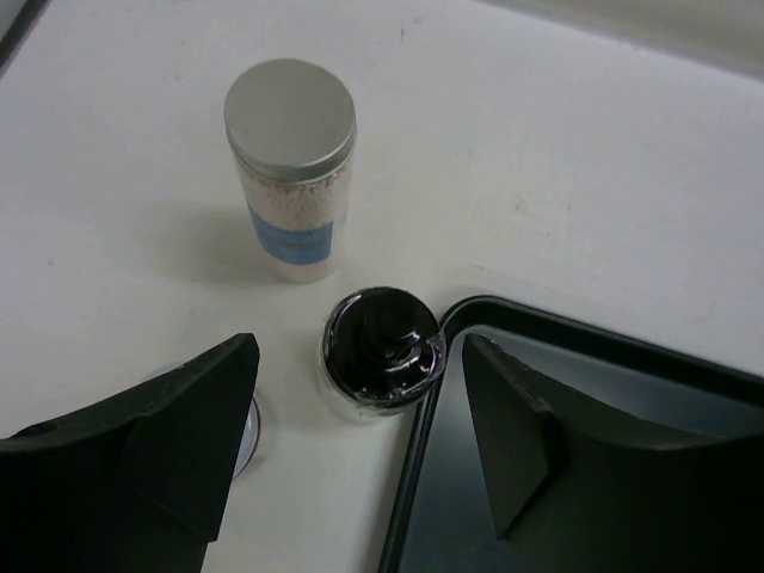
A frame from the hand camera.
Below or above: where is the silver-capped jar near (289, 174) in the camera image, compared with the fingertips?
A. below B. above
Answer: B. above
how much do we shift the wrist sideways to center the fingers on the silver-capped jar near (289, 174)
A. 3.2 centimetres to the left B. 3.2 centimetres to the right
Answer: A. 3.2 centimetres to the left
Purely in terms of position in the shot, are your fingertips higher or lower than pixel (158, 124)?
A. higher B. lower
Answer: B. lower
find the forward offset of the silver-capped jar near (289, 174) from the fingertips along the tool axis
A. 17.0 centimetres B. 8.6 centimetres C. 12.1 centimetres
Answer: B. 8.6 centimetres
